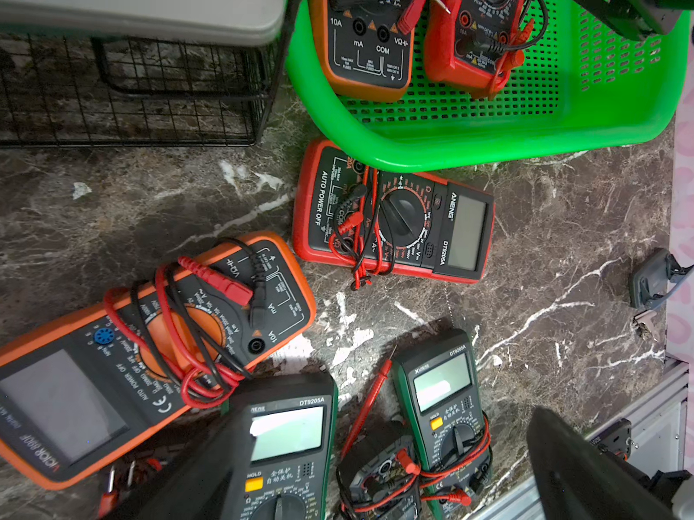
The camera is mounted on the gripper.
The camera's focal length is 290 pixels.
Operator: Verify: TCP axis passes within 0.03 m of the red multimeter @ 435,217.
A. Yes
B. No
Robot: B.
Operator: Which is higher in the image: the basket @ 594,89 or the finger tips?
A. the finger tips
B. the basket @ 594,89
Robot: B.
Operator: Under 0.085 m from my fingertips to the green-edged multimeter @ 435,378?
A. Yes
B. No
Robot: B.
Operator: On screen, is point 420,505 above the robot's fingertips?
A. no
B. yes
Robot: A.
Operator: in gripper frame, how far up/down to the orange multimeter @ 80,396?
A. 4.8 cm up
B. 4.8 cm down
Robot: B.
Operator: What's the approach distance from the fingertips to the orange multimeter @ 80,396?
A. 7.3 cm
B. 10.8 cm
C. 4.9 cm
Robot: C.
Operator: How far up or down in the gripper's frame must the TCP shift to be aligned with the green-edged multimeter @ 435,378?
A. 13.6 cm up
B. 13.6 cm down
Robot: B.
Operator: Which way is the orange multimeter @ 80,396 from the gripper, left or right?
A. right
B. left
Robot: B.
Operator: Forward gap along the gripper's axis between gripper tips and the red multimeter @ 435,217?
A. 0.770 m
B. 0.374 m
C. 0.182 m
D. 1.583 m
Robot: C.
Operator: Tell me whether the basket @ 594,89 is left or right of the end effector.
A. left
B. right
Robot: B.
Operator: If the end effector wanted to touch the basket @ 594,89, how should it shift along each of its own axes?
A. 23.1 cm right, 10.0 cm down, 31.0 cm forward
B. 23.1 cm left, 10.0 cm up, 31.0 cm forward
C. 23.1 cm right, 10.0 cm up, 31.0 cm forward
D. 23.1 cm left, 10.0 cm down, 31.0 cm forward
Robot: C.
